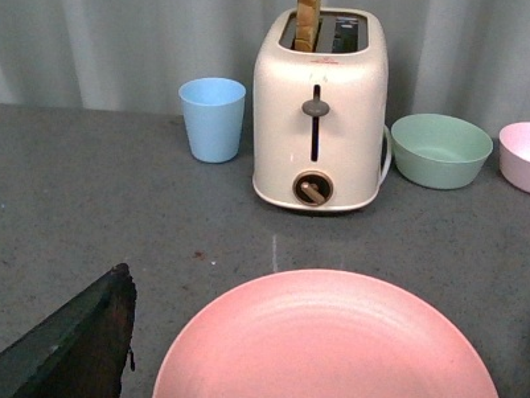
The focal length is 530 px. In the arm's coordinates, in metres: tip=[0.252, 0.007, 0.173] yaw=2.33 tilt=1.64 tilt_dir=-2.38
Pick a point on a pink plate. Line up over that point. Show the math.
Pink plate: pixel (321, 376)
Where the gripper would land: below the image
Gap right in the image ≈ 0.014 m
Gap up in the image ≈ 0.205 m
Image right, in the arm's axes = (cos(yaw), sin(yaw)) = (cos(2.33), sin(2.33)) = (-0.688, 0.725)
Image up, in the arm's axes = (-sin(yaw), cos(yaw)) = (-0.725, -0.688)
Move = gap right × image right + gap up × image up = 0.014 × (-0.688, 0.725) + 0.205 × (-0.725, -0.688) = (-0.158, -0.131) m
Target = tip + move = (0.252, 0.007) + (-0.158, -0.131) = (0.094, -0.124) m
Length of the move = √((-0.158)² + (-0.131)²) = 0.205 m
Lined up to begin with (within 0.02 m)? 0.205 ≥ 0.02, so no
